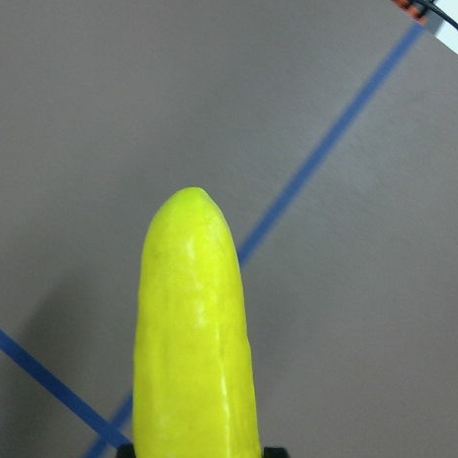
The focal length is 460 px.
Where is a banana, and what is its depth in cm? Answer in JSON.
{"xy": [194, 386], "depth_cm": 14.3}
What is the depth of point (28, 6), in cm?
35.8
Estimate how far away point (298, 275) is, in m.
0.341
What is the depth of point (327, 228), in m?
0.347
